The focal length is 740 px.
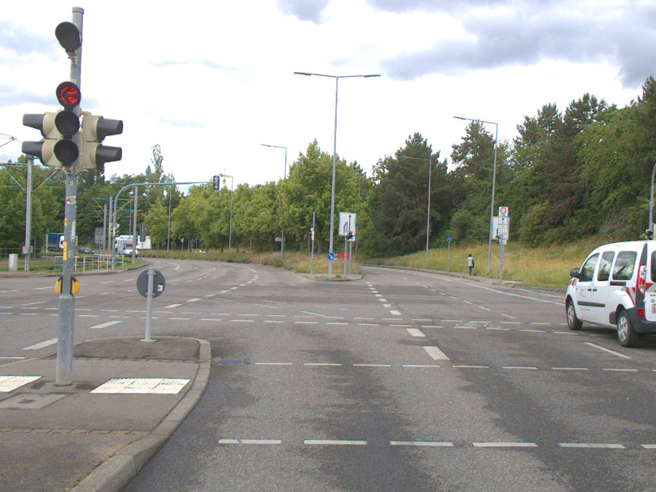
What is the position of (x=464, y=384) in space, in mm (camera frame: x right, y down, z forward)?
(1632, 1582, 8748)

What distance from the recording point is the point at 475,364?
402 inches

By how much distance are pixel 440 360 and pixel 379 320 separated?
261 inches

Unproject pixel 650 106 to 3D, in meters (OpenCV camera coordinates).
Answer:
(23.48, -9.67, 52.77)

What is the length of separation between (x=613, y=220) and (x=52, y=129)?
6160 cm

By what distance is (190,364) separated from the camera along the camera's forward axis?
32.3 ft

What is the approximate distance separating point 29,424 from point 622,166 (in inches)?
2276

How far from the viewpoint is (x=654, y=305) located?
11.6m

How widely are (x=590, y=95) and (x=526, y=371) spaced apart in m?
66.0

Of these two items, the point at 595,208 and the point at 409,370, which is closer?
the point at 409,370

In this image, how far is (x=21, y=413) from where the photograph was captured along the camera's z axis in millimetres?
6860

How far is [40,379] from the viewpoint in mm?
8479

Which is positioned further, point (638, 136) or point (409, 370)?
point (638, 136)

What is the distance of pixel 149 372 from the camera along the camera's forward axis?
355 inches

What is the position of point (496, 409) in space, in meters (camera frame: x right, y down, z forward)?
(1.67, 1.55, 7.25)

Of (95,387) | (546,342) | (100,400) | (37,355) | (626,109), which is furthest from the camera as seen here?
(626,109)

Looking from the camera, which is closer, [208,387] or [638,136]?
[208,387]

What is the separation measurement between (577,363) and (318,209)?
50937mm

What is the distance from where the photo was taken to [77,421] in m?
6.51

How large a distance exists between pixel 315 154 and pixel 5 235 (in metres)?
35.8

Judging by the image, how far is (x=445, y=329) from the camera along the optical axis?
49.4 ft

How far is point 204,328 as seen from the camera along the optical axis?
1444cm

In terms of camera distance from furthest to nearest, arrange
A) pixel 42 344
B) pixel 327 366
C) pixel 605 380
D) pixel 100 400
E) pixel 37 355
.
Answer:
pixel 42 344 > pixel 37 355 > pixel 327 366 > pixel 605 380 > pixel 100 400
